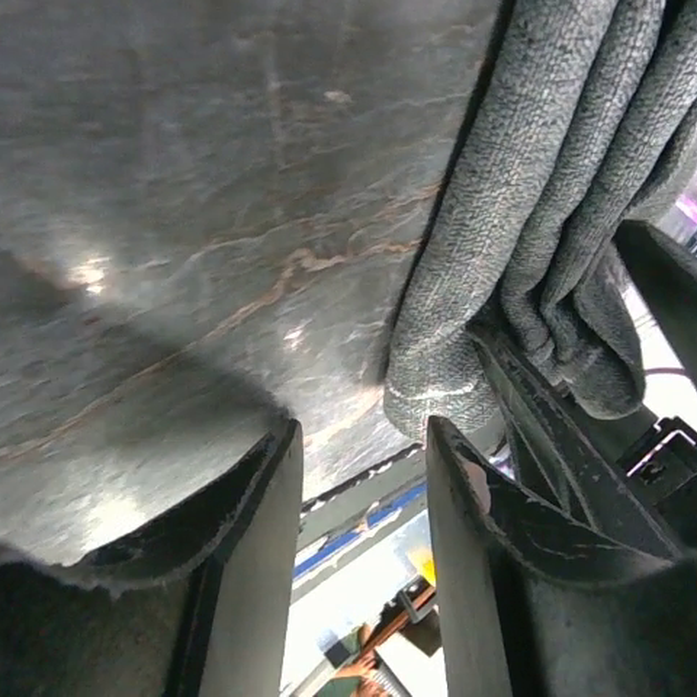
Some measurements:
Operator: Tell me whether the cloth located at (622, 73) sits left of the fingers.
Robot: No.
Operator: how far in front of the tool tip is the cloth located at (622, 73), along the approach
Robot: Close to 0.026 meters.
